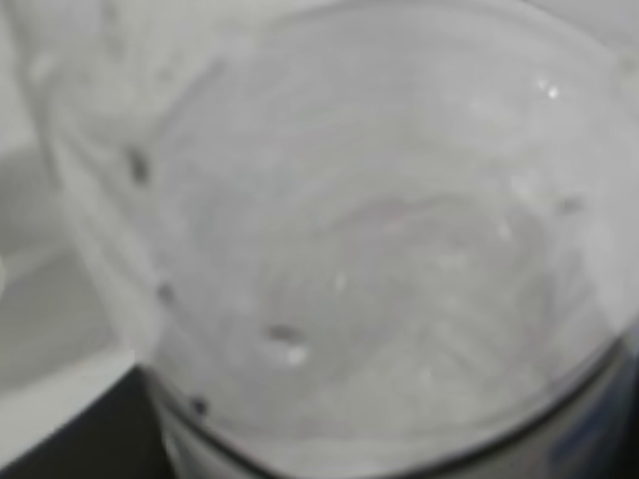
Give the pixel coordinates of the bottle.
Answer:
(372, 273)

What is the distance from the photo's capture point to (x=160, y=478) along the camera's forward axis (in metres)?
0.082

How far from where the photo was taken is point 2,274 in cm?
35.7

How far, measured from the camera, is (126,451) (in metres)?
0.082

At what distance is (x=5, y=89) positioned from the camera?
0.491m

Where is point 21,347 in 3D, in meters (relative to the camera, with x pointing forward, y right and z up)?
(0.325, -0.109, -0.039)

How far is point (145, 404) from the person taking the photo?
0.090 metres

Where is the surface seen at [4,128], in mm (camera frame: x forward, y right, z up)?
(457, -166, 60)

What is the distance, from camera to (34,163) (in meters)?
0.424

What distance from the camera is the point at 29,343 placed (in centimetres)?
32.6

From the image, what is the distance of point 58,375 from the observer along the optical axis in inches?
12.19
